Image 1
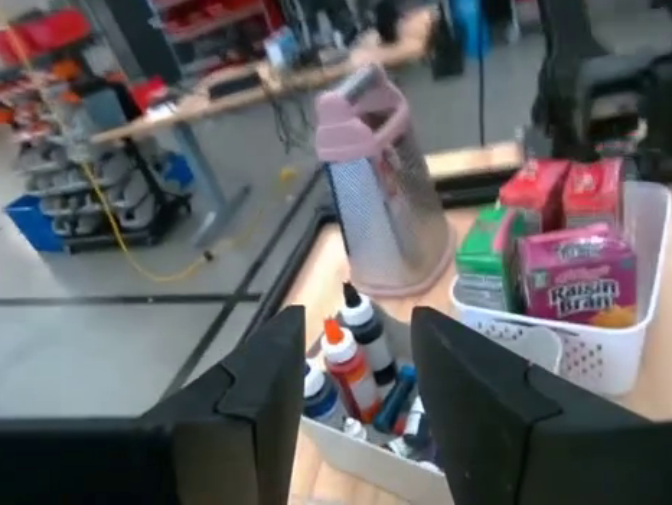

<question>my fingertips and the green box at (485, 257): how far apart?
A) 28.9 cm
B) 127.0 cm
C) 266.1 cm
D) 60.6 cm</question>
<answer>A) 28.9 cm</answer>
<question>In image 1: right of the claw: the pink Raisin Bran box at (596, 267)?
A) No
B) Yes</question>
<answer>B) Yes</answer>
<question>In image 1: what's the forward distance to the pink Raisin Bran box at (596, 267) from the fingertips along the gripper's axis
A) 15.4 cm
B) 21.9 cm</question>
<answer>B) 21.9 cm</answer>
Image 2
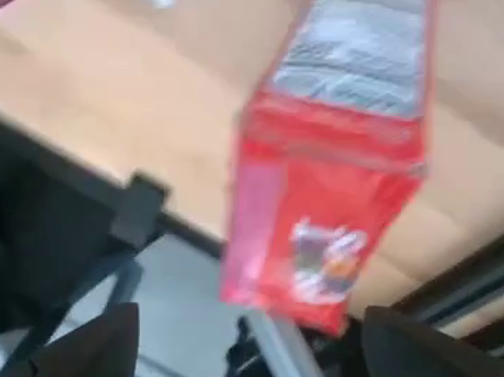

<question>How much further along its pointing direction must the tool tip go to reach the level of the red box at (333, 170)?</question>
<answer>0.9 cm</answer>
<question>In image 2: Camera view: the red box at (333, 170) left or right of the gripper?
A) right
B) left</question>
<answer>A) right</answer>
